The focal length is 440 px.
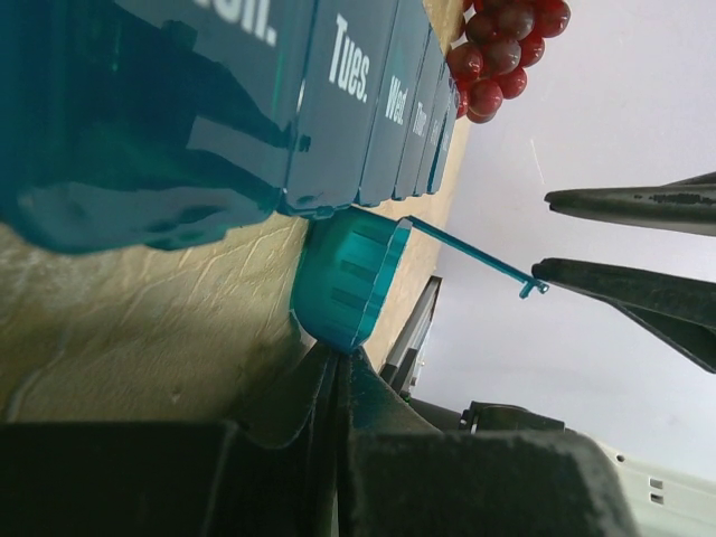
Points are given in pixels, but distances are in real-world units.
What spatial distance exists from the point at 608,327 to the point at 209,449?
2.223 feet

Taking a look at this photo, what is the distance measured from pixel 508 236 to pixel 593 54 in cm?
24.3

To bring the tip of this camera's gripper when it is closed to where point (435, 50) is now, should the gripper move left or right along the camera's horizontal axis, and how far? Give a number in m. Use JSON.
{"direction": "right", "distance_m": 0.025}

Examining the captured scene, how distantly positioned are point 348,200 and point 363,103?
0.01 m

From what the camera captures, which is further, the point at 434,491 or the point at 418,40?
the point at 418,40

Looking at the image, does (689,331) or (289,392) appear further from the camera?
(689,331)

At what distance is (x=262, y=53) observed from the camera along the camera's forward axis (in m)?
0.04

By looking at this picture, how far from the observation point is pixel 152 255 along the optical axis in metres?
0.06

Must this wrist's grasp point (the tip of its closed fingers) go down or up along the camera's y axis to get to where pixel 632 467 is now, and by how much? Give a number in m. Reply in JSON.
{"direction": "down", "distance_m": 0.126}

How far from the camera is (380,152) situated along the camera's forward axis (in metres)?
0.08

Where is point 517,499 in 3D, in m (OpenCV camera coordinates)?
(0.011, 0.016, 0.031)

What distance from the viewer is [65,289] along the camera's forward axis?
0.05 meters

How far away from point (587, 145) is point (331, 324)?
0.55 m

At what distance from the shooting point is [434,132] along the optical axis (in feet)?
0.44

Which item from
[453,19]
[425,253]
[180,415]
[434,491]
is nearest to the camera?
[434,491]

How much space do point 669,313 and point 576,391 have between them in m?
0.63

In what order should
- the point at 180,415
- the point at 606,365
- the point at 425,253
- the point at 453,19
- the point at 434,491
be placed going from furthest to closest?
the point at 606,365
the point at 425,253
the point at 453,19
the point at 180,415
the point at 434,491

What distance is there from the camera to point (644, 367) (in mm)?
608

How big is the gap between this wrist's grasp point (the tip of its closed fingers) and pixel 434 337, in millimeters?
563

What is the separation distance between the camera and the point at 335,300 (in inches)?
4.55

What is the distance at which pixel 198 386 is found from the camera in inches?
3.42

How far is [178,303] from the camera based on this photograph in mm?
73

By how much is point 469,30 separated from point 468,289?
43.4cm

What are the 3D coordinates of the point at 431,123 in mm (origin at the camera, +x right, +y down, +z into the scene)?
(19, -43, 125)

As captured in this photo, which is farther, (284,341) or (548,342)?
(548,342)

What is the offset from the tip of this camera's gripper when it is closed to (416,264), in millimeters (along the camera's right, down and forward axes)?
(53, -31, 229)

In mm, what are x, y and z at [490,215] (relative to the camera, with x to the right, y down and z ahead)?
(176, -79, 611)
